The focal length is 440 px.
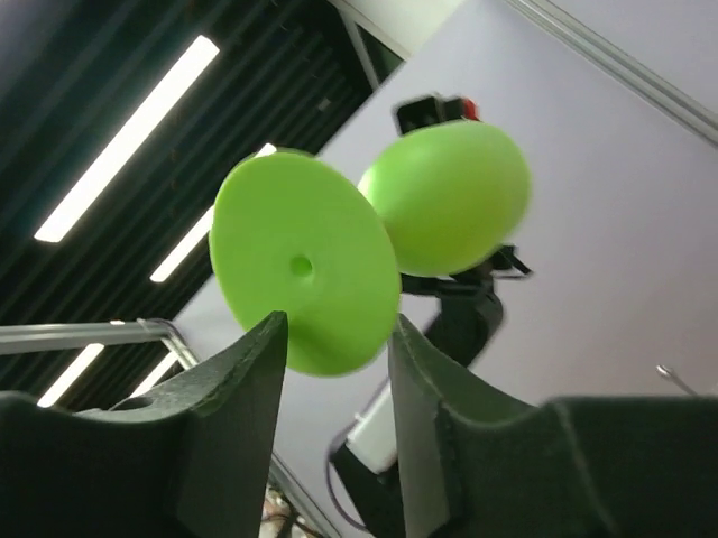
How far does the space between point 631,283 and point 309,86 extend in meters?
2.343

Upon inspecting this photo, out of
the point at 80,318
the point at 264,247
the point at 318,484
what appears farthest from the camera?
the point at 80,318

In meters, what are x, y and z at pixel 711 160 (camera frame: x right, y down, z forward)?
(0.628, -0.186, 0.762)

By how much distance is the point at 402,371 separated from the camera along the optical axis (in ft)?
0.334

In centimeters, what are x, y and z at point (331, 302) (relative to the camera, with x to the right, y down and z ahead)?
(-0.8, 1.2, 14.6)

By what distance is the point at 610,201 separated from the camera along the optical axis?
31.47 inches

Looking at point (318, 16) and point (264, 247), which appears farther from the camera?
point (318, 16)

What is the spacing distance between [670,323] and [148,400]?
90.1 centimetres

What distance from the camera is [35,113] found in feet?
5.154

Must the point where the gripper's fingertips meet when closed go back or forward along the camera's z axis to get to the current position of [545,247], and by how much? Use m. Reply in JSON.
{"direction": "forward", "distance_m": 0.673}

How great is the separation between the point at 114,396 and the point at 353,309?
3972mm

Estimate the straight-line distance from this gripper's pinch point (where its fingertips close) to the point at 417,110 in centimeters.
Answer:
28.8

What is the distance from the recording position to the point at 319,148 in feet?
10.615

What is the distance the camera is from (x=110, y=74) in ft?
5.543

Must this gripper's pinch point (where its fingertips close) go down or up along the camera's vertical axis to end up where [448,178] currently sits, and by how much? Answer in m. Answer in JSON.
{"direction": "up", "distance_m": 0.061}

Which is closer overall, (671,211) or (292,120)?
(671,211)

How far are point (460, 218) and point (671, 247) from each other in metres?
0.755

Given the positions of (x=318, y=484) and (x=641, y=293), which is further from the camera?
(x=318, y=484)

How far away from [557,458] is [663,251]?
0.909 metres

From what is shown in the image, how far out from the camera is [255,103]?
2.409 metres

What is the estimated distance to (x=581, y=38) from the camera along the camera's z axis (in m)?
0.808

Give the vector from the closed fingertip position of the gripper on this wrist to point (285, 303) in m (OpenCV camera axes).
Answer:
(-0.018, -0.007, 0.003)

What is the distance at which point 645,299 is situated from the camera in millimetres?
769

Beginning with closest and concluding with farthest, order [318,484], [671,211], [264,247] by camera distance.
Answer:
[264,247], [671,211], [318,484]

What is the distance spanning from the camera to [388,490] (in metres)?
0.488

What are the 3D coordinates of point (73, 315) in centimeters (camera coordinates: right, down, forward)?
(-162.8, 28.5, 249.2)

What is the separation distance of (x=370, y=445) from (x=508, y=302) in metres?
0.450
